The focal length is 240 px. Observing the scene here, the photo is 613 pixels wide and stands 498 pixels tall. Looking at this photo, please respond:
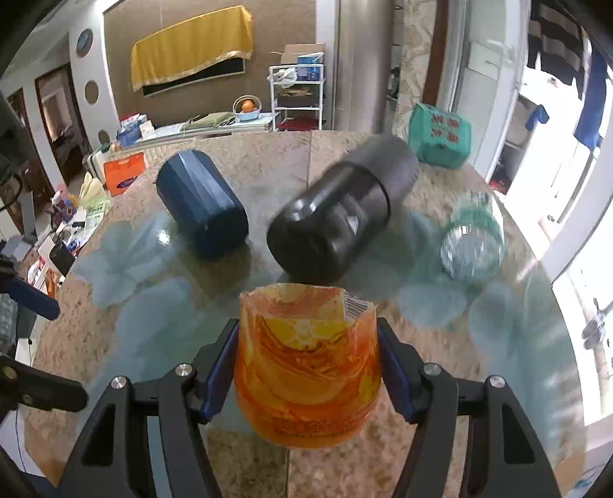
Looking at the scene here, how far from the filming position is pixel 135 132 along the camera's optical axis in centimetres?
158.1

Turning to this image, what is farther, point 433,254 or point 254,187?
point 254,187

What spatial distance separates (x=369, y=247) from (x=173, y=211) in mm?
207

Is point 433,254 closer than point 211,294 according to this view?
No

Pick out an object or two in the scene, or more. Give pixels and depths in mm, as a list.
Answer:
- teal box (439, 135): 312 mm
- green bottle (472, 238): 171 mm
- dark blue cup (202, 203): 199 mm
- orange cup (308, 369): 71 mm
- black flask (341, 217): 171 mm

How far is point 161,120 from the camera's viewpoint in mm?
1797

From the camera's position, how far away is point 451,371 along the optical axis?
5.77 inches

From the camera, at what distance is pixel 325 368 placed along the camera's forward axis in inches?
2.81

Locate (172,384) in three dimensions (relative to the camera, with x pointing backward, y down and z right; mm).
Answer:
(-61, 44, -45)

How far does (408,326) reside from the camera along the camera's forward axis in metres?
0.177

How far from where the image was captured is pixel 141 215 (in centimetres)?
29.0

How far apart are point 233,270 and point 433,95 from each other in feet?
5.056

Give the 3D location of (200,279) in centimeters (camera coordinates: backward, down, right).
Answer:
(-21.2, 2.9, -10.1)

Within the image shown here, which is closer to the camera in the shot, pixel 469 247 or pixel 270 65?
pixel 469 247

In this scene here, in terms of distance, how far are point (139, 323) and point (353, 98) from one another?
5.114 ft

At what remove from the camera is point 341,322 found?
7.5 centimetres

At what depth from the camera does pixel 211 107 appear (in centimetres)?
172.1

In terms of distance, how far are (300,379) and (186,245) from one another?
22.2 cm
